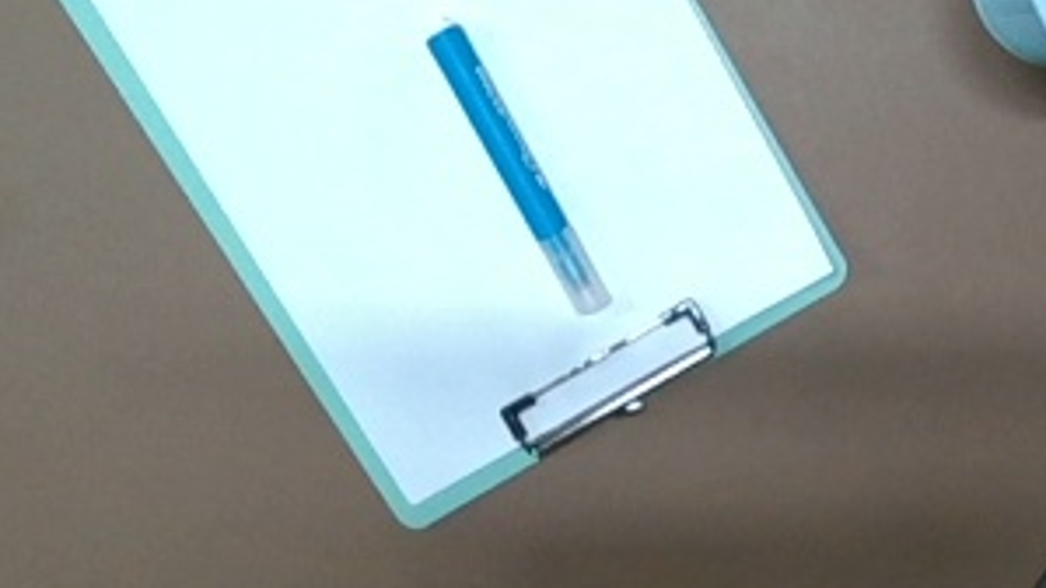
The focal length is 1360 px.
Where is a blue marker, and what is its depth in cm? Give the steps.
Location: (449, 47)
Edges: (441, 30), (598, 311)
Size in pixels = √((598 - 441)² + (311 - 30)²) = 322 px
Actual size ≈ 13.0 cm
Depth = focal length × actual size / size in pixels = 1360 × 13.0 / 322 = 54.9 cm
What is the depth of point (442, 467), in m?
0.585
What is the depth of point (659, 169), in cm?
56.0
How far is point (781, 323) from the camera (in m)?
0.574
